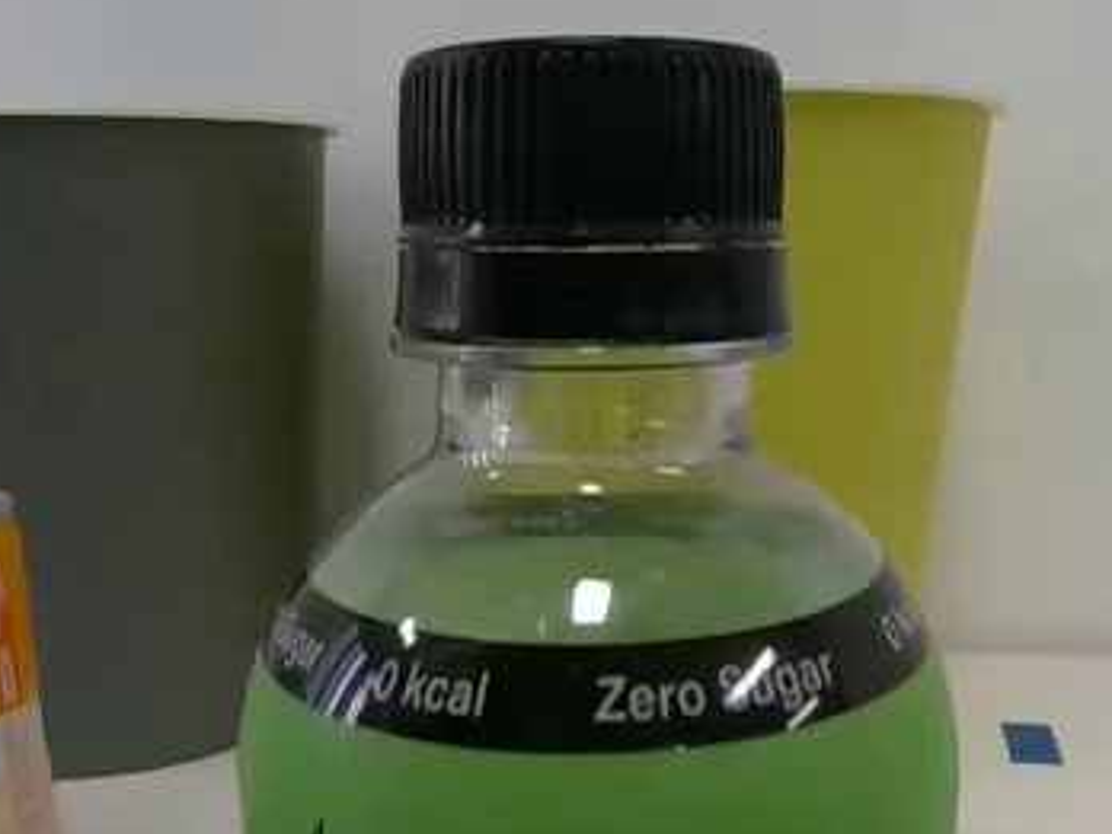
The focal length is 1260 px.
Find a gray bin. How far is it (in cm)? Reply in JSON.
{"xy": [142, 349], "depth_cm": 41.4}
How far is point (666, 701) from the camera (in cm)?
8.6
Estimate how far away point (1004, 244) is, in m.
0.517
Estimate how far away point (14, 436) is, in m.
0.409
